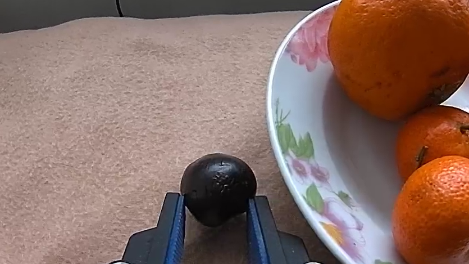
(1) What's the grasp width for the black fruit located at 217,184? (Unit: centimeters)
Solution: 2.6
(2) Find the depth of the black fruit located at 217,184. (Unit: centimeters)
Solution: 11.6
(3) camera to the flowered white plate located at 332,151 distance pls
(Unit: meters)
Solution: 0.130
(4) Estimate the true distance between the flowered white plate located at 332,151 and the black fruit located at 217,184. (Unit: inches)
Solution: 1.9
